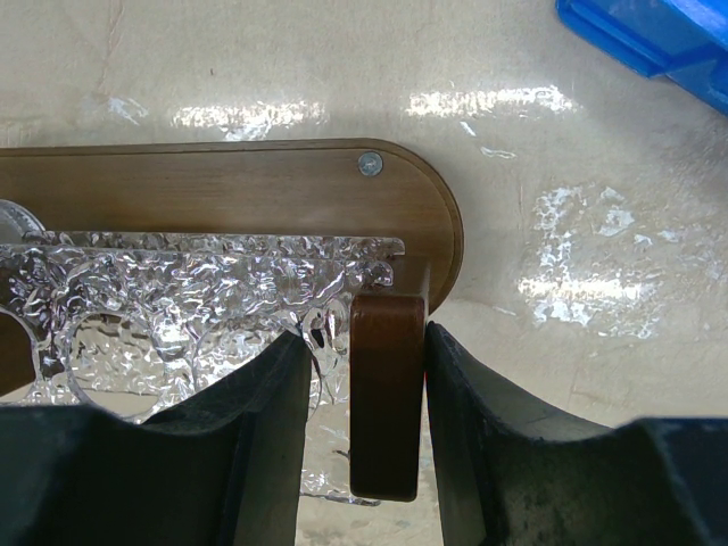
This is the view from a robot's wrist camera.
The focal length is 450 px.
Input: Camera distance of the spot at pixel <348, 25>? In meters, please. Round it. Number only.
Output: 0.22
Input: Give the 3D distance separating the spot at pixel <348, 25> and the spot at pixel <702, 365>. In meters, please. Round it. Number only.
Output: 0.26
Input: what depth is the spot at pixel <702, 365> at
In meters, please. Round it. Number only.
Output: 0.24
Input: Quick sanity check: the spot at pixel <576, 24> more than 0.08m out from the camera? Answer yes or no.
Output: Yes
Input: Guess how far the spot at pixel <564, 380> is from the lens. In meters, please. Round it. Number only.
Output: 0.25
